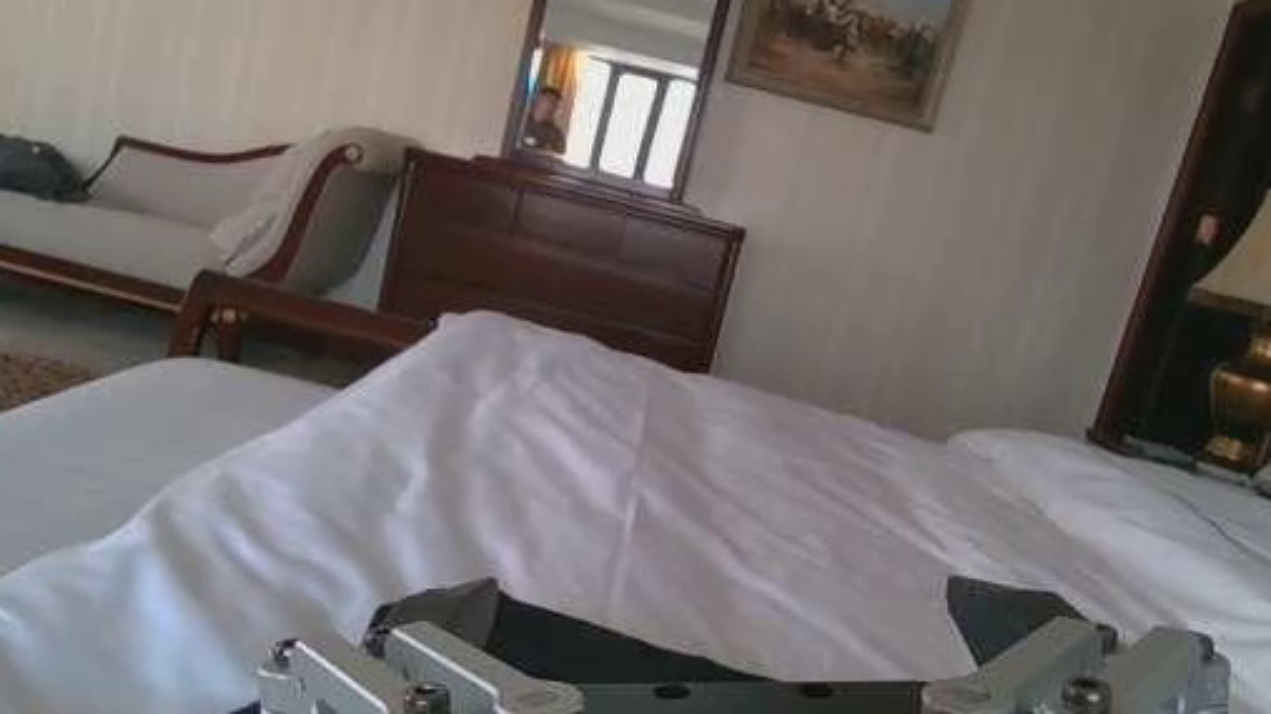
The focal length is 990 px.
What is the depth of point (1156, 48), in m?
3.627
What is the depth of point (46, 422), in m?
1.308
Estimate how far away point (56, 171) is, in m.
3.430
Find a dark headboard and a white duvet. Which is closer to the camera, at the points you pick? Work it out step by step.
Dark headboard: pixel (575, 256), depth ≈ 329.7 cm
White duvet: pixel (770, 534), depth ≈ 103.3 cm
Comparison: 103.3 < 329.7
Closer to the camera: white duvet
